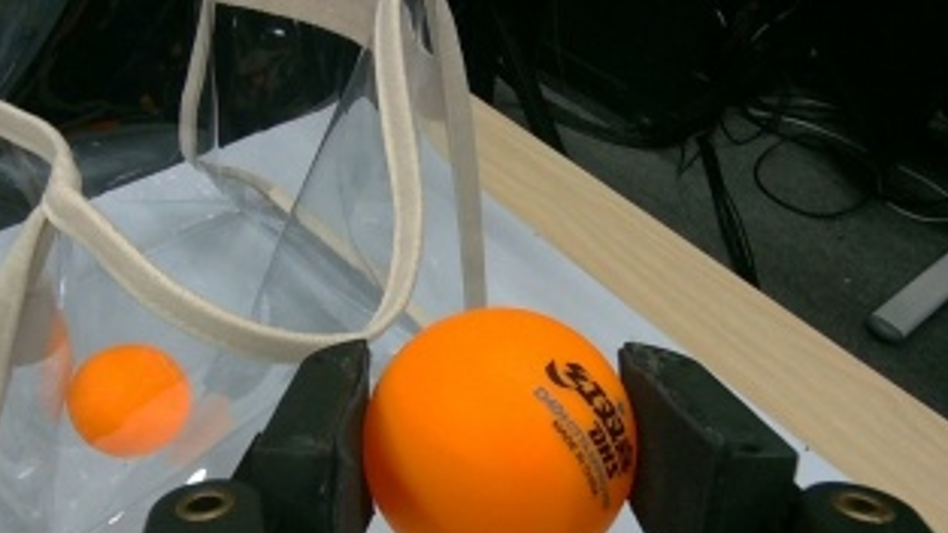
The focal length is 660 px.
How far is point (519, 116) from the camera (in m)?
1.605
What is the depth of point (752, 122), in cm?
165.4
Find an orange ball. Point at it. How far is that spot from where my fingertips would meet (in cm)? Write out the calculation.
Where the fingertips would meet: at (493, 395), depth ≈ 11.2 cm
Orange ball: at (128, 392), depth ≈ 22.0 cm
Ahead = object depth − fingertip depth = 22.0 − 11.2 = 10.8 cm
Right of the fingertips ≈ -11.4 cm
Down from the fingertips ≈ 0.5 cm
Distance = √(ahead² + right² + down²) = √(10.8² + (-11.4)² + 0.5²) = 15.7 cm
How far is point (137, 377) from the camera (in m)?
0.223
